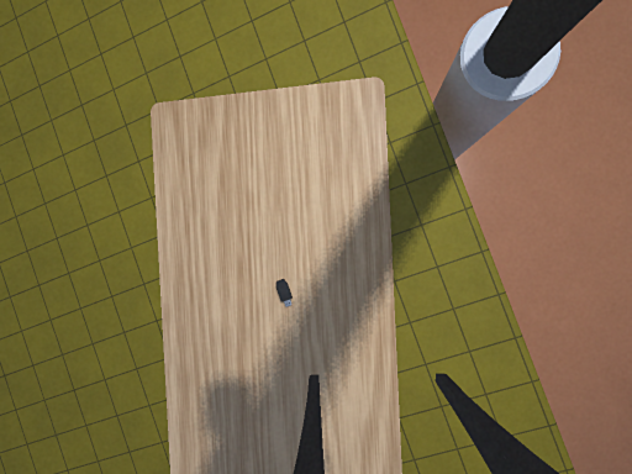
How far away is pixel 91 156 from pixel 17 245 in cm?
15.6

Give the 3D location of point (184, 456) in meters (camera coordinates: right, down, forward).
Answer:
(-0.158, 0.263, 0.411)

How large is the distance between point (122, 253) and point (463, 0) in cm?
141.9

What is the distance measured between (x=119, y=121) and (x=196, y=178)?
12.4 centimetres

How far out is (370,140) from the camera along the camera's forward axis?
1.207 feet

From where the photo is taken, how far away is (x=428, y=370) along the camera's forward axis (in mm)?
365

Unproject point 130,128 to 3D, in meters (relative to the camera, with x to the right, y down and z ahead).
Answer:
(-0.225, -0.131, 0.414)

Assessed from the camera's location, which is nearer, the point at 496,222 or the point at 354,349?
the point at 354,349

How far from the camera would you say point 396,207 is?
366 mm

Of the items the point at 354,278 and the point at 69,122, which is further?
the point at 69,122

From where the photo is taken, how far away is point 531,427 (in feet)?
1.15

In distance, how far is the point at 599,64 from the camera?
116.8 centimetres

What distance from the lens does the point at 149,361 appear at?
16.40 inches

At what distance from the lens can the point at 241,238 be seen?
0.39 meters

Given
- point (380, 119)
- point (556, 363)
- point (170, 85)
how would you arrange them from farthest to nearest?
point (556, 363)
point (170, 85)
point (380, 119)

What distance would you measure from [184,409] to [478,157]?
1.22m

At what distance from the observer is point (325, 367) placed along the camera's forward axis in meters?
0.38
